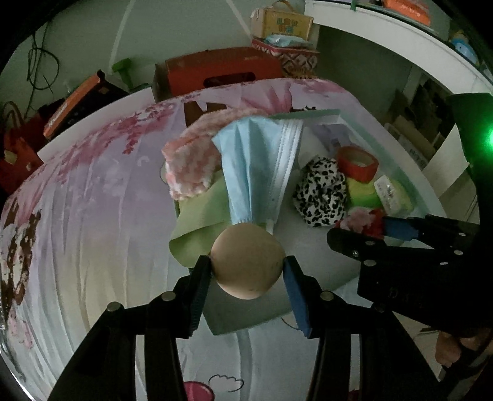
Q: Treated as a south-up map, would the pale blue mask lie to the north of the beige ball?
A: no
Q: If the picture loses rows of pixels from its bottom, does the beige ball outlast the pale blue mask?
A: no
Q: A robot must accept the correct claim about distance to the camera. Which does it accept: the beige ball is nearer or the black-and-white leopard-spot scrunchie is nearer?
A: the beige ball is nearer
